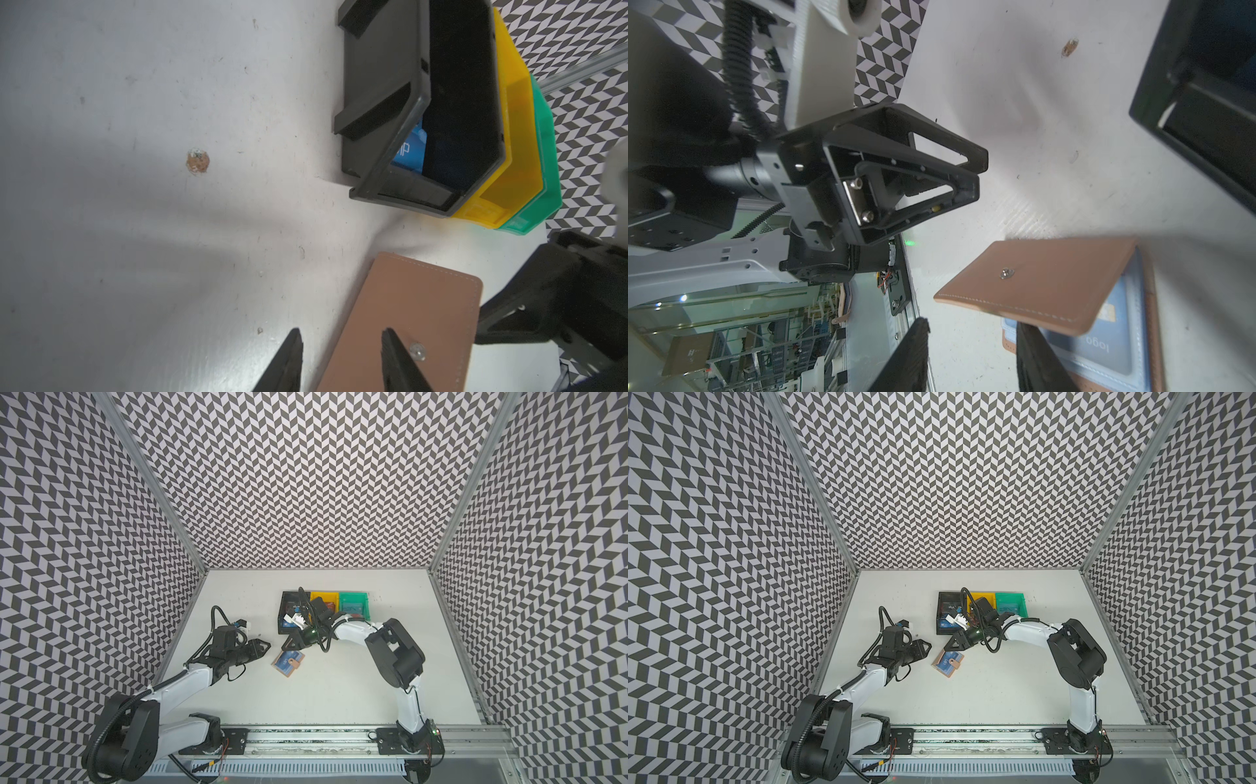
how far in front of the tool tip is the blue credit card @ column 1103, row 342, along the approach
15mm.
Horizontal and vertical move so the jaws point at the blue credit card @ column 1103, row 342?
Right by 85mm / down by 33mm.
